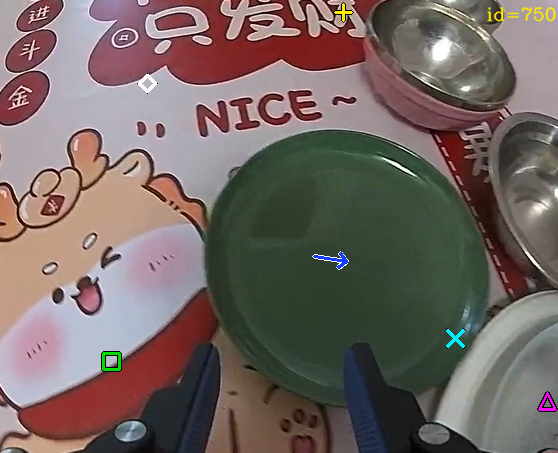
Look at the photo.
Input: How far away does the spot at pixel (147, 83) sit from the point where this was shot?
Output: 30.5 cm.
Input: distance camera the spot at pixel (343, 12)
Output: 37.2 cm.
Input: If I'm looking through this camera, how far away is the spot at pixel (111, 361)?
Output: 21.3 cm.
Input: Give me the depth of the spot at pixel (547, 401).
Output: 22.1 cm.
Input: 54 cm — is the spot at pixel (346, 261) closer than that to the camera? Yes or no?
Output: Yes.
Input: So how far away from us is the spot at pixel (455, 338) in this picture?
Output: 22.6 cm.
